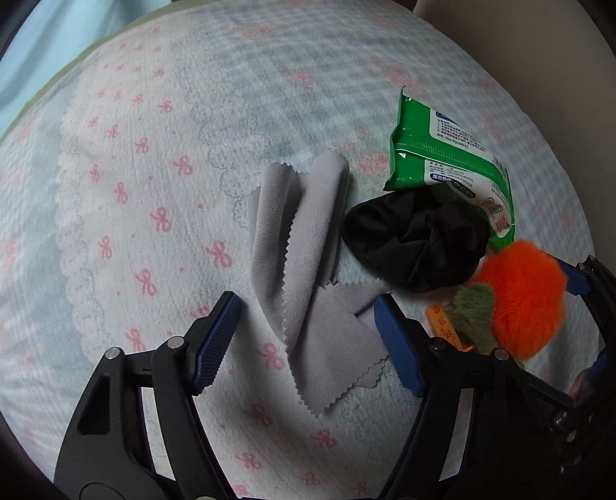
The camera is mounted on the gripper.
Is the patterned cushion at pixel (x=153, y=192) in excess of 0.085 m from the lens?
yes
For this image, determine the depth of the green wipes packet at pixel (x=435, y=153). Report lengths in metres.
roughly 0.108 m
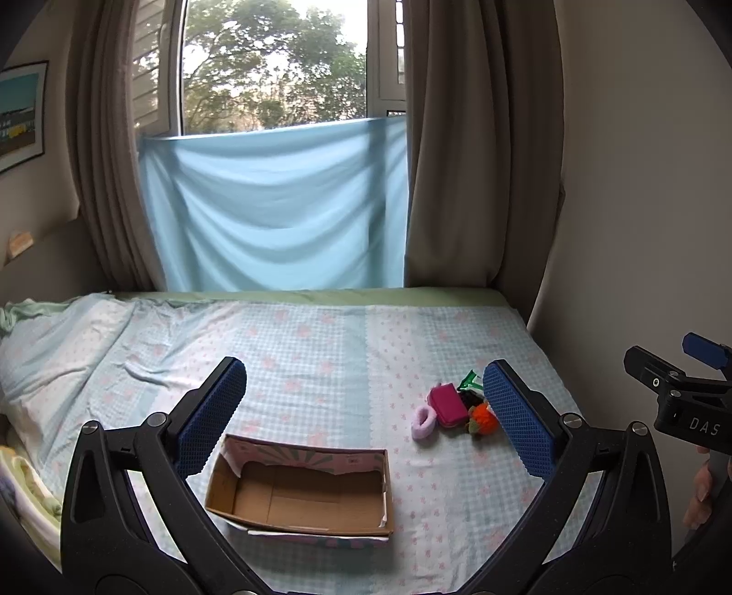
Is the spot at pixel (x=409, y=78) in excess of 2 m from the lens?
no
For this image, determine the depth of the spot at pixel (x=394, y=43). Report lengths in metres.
roughly 0.802 m
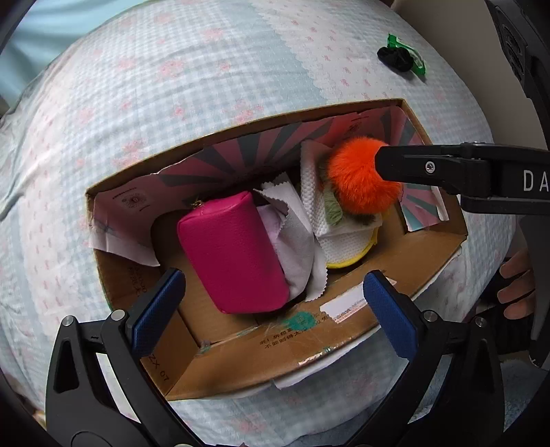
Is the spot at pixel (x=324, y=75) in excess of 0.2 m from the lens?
yes
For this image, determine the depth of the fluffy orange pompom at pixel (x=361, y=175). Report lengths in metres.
roughly 0.165 m
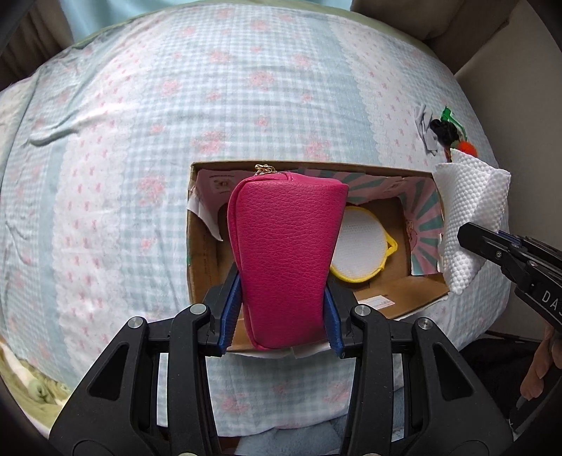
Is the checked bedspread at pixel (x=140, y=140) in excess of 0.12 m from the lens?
yes
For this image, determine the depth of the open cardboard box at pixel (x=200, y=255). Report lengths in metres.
roughly 0.193 m
